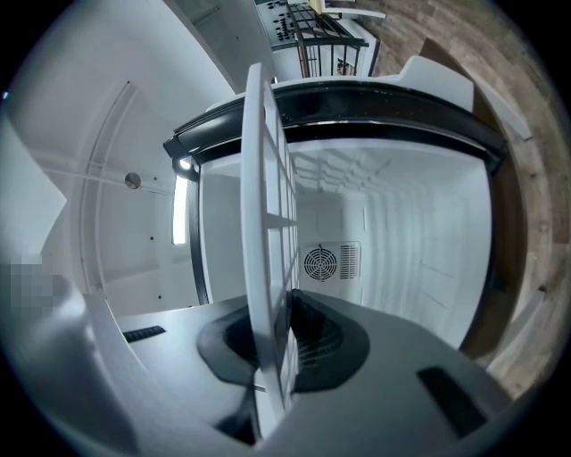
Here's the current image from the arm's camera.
- please estimate depth for the spot at (322, 282)
Use a full sentence.
- The z-distance from the camera to the spot at (322, 282) is 320 millimeters.
- please estimate depth for the spot at (384, 210)
Use a full sentence.
- The z-distance from the camera to the spot at (384, 210) is 285 millimeters.
- please estimate depth for the spot at (364, 205)
Use a full sentence.
- The z-distance from the camera to the spot at (364, 205) is 299 millimeters.
- please estimate depth for the spot at (192, 213)
Use a full sentence.
- The z-distance from the camera to the spot at (192, 213) is 159 millimeters.
- please estimate depth for the spot at (194, 126)
Use a full sentence.
- The z-distance from the camera to the spot at (194, 126) is 107 millimeters.
- please estimate depth for the spot at (224, 114)
Use a full sentence.
- The z-distance from the camera to the spot at (224, 114) is 102 millimeters.
- If I'm looking through this camera, how far away is the spot at (161, 216)? Use a full sentence.
- The photo places the spot at (161, 216) at a depth of 1725 millimeters.
